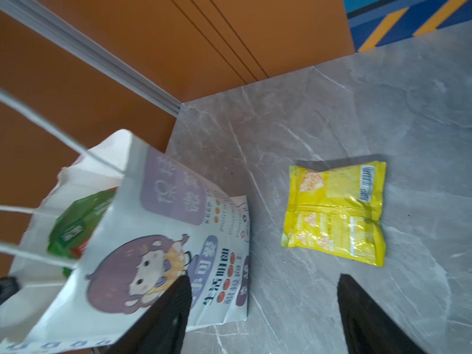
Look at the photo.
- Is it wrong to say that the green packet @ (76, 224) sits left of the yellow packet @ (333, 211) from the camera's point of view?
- No.
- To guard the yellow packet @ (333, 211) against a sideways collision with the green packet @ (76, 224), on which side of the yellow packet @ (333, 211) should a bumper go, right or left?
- Left.
